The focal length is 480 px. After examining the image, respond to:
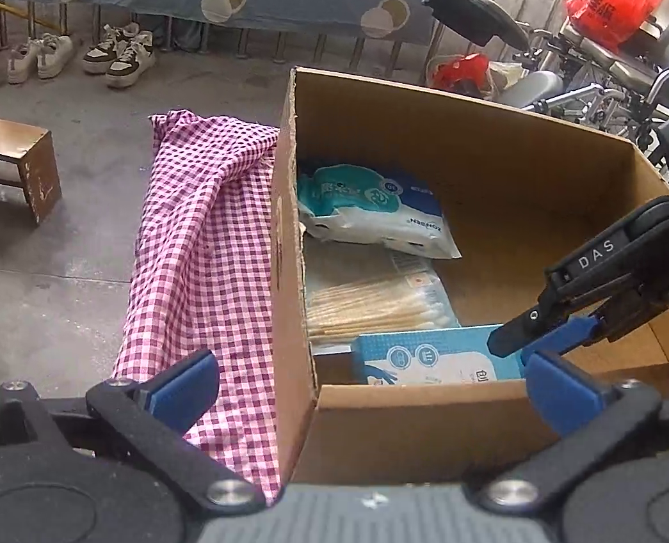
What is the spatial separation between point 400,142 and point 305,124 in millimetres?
88

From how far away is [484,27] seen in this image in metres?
1.18

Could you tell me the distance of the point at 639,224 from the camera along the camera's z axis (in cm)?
21.8

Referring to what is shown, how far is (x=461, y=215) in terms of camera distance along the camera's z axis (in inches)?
18.03

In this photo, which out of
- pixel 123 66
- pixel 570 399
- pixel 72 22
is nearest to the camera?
pixel 570 399

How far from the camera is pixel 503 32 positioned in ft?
3.85

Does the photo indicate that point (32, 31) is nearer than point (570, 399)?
No

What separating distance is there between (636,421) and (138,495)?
0.08m

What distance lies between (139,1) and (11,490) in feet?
6.11

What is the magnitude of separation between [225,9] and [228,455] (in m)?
1.69

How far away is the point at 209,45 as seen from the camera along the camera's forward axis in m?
1.66

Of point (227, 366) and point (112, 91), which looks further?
point (112, 91)

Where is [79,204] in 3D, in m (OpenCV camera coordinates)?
(-0.608, -0.147, 1.011)

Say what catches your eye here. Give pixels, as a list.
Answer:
- pink checked cloth (203,254)

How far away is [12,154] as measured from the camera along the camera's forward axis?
817 mm

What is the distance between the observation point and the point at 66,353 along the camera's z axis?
2.531 feet

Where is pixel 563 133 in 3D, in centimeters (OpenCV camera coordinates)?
(22.5, -13.5, 41.9)

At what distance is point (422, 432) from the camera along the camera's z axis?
19.9 centimetres
